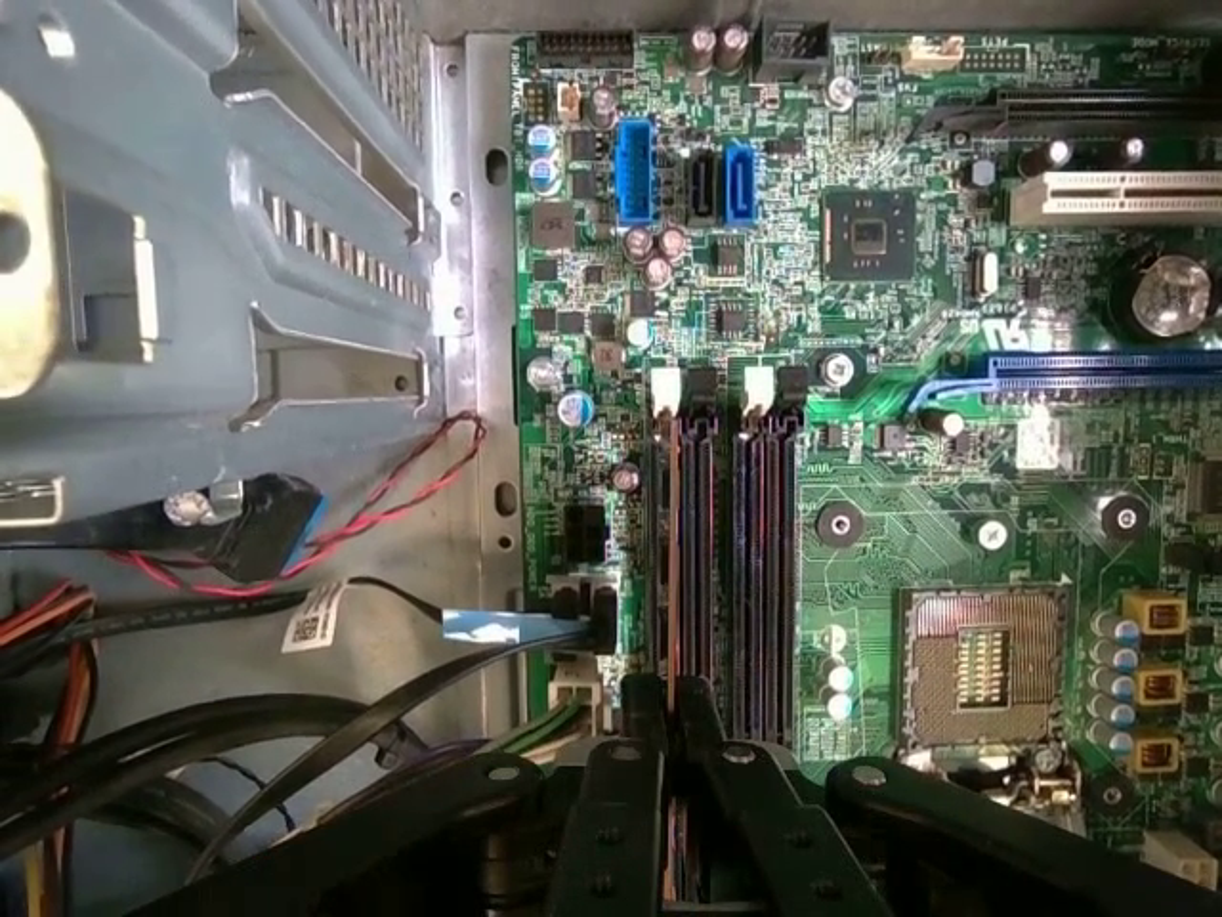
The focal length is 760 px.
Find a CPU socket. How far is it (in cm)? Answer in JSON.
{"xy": [986, 667], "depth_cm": 19.5}
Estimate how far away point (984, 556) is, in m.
0.19
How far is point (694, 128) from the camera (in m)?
0.18
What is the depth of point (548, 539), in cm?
18.9
